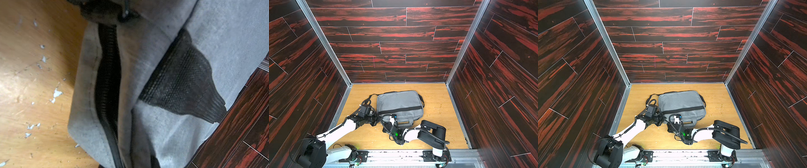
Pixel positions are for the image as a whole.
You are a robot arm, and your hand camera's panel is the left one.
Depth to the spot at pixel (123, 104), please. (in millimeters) ~81 mm
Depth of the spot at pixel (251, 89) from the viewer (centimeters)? ~68.3 cm
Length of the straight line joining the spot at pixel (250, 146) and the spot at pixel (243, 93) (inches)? ~9.0 in
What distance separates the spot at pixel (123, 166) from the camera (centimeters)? ~9.5 cm
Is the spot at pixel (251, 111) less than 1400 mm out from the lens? yes
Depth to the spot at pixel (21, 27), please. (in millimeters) ~89 mm
